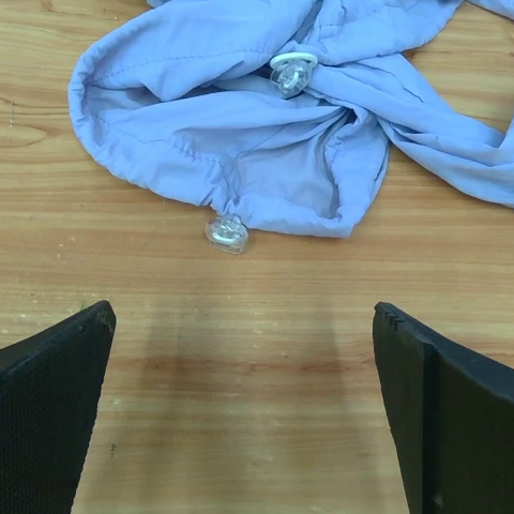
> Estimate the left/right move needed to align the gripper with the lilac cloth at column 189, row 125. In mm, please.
left: 25
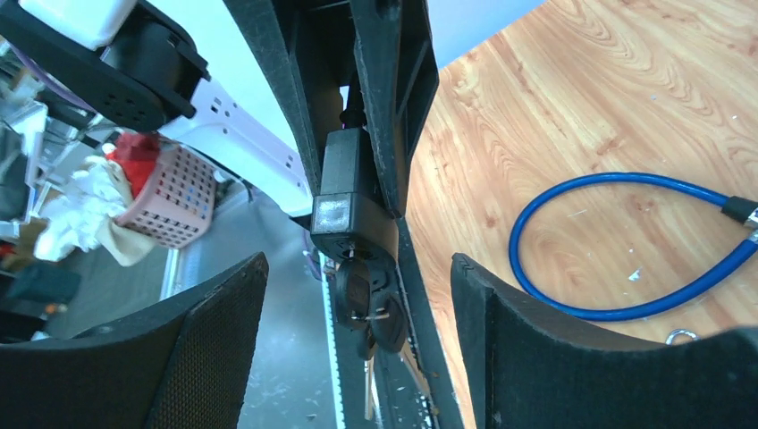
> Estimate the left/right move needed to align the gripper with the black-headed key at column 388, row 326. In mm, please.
right: 11
